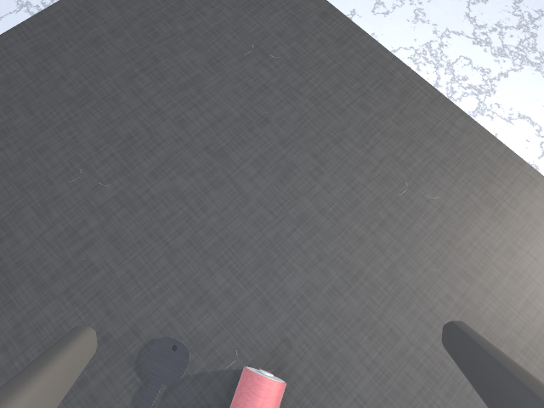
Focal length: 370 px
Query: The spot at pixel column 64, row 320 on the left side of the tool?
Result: Yes
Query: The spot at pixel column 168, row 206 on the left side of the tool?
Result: Yes
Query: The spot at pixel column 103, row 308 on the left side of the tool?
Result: Yes
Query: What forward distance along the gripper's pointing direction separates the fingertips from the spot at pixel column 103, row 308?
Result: 11.4 cm
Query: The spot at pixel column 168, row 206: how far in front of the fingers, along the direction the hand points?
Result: 14.9 cm
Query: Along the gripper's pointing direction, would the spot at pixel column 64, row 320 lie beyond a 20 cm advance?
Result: No
